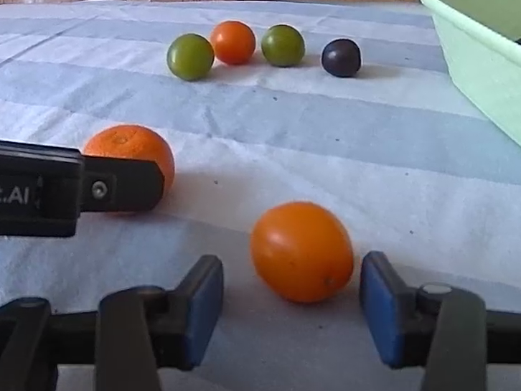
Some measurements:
Comparing how far the smaller orange located at <231, 41> and the small orange fruit located at <299, 245> are from the camera, the farther is the smaller orange.
The real-world distance between the small orange fruit located at <299, 245> and the smaller orange located at <231, 41> is approximately 22.6 centimeters.
The estimated width of the small orange fruit located at <299, 245> is 2.8 centimeters.
